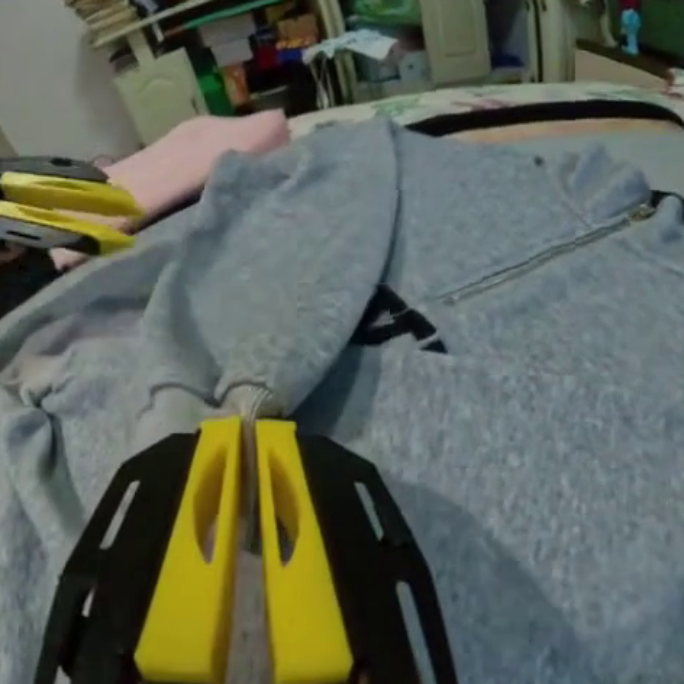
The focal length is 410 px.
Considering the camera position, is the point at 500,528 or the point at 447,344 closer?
the point at 500,528

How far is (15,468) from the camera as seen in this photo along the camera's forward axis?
290mm

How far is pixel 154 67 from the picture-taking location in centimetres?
260.9

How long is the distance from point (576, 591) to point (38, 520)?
410mm

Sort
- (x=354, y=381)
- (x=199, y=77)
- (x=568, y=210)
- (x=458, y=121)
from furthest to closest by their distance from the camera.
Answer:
1. (x=199, y=77)
2. (x=458, y=121)
3. (x=568, y=210)
4. (x=354, y=381)

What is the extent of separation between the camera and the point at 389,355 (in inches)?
14.02

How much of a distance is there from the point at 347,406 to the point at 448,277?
7.53 inches

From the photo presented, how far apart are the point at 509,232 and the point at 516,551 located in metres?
0.367

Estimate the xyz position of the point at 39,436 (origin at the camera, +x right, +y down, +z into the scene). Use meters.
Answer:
(-0.306, 0.087, 0.332)

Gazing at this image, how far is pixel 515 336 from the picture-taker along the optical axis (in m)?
0.365

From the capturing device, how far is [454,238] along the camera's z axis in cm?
48.1

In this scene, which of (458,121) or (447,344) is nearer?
(447,344)

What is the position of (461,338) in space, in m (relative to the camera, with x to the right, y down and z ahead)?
(0.107, -0.006, 0.370)

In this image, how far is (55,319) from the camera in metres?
0.469

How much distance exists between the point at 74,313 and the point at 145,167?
0.603 m

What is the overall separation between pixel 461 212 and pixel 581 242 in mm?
152

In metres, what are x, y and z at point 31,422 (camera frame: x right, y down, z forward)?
(-0.322, 0.072, 0.338)

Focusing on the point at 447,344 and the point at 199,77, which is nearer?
the point at 447,344

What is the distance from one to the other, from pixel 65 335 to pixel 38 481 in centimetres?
23.8

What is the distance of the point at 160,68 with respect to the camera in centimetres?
263.4

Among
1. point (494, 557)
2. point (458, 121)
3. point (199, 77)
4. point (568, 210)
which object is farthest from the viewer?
point (199, 77)

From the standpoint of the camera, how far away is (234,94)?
3235 millimetres

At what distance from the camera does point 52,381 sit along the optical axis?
39.0 cm
